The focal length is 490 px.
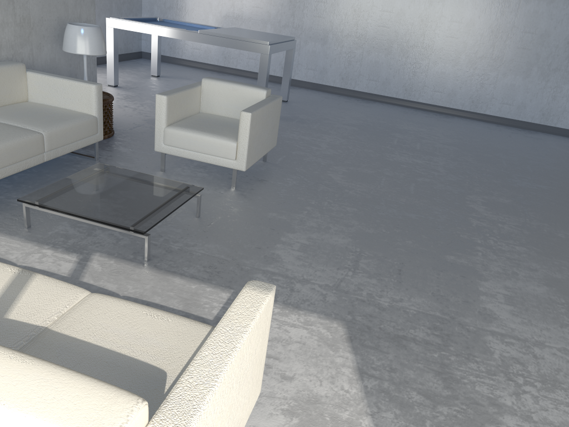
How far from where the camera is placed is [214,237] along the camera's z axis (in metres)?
2.98

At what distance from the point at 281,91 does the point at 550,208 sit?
3808 millimetres

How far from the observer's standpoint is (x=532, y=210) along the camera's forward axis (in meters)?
4.14

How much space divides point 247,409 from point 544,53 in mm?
7153

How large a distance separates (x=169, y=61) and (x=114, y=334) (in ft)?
25.3

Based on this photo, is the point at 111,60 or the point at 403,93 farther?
the point at 403,93

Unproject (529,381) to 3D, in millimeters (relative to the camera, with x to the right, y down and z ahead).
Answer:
(1074, 734, 2158)

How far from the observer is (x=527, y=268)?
3147mm

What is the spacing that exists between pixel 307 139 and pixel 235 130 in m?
1.61

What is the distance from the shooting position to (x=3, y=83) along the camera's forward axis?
354 centimetres

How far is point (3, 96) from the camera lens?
141 inches

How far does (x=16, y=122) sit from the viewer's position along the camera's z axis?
3.29 m

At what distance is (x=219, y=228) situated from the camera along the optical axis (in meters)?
3.10

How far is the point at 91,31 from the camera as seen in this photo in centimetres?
401

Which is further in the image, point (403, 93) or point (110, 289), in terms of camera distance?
point (403, 93)

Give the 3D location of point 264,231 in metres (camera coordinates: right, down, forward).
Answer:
(-0.13, 0.11, 3.14)

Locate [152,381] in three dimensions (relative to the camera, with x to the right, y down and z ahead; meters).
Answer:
(-0.36, 0.46, 1.36)

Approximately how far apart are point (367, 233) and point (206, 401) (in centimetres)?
238

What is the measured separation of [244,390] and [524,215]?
3.38 m

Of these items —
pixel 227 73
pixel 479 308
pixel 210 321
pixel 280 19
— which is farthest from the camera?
pixel 227 73

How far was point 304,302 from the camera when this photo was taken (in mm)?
2481

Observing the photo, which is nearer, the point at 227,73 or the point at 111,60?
the point at 111,60

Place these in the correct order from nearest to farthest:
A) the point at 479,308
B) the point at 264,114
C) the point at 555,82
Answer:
the point at 479,308 → the point at 264,114 → the point at 555,82
